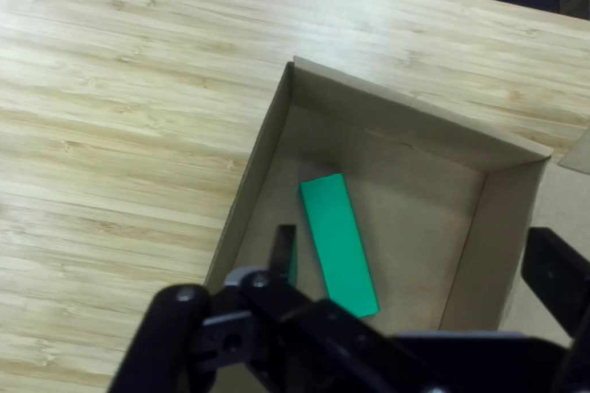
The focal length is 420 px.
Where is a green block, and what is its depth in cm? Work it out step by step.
Location: (341, 247)
Edge pixels: (317, 254), (361, 242)
Apparent size = sqrt((361 - 317)^2 + (254 - 242)^2) = 46 px
Real size ≈ 2.8 cm
Distance = focal length * real size / apparent size = 420 * 2.8 / 46 = 25.6 cm
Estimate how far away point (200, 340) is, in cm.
10.0
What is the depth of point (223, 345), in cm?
11.3
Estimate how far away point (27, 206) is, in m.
0.262
